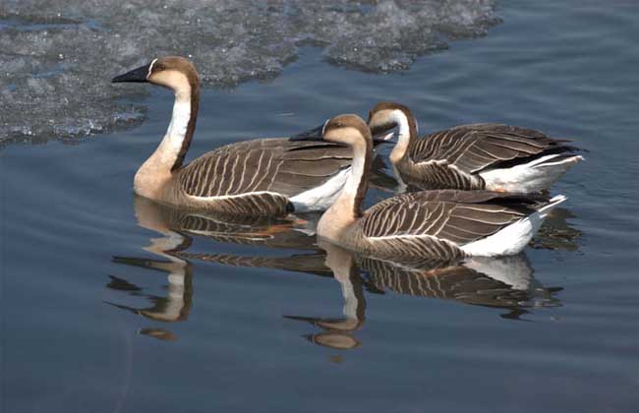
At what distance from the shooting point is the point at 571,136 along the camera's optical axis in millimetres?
11812

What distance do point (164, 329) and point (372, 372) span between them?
1.55 m

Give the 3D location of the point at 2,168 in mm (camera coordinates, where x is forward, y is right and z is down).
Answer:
(10258, -3074, -367)

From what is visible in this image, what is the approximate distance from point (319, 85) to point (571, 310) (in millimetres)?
5779

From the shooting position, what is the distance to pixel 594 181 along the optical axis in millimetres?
10836

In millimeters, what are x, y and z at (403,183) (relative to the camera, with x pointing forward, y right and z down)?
(11516, 915, -252)

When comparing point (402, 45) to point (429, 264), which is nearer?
point (429, 264)

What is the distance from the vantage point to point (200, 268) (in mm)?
8570

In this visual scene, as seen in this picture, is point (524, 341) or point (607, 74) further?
point (607, 74)

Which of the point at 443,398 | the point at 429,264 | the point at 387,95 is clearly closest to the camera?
the point at 443,398

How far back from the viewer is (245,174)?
10.2 metres

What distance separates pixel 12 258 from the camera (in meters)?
8.49

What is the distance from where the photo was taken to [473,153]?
10930 mm

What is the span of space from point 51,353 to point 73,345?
175 millimetres

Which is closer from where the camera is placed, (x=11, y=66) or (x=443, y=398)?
(x=443, y=398)

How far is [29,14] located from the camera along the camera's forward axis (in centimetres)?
1430

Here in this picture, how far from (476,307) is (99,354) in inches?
111

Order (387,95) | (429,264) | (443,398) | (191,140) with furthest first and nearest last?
(387,95) > (191,140) > (429,264) > (443,398)

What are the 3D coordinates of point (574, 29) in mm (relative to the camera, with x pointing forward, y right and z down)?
(14703, 3546, -2466)

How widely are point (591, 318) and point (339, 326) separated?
186 cm

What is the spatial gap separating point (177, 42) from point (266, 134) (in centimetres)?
281

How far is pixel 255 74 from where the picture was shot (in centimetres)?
1314

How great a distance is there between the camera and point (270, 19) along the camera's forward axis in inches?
579
